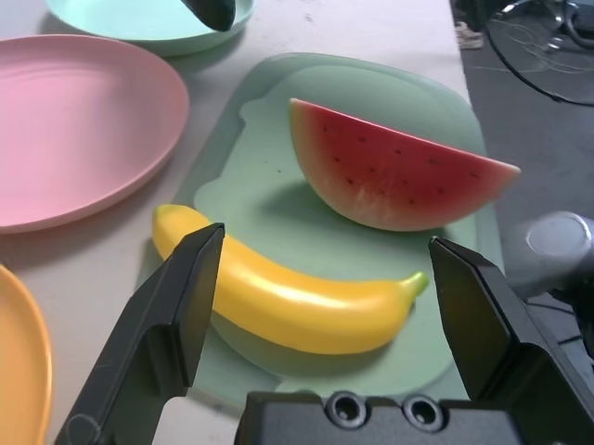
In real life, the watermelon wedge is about 0.111 m long.
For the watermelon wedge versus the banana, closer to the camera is the banana.
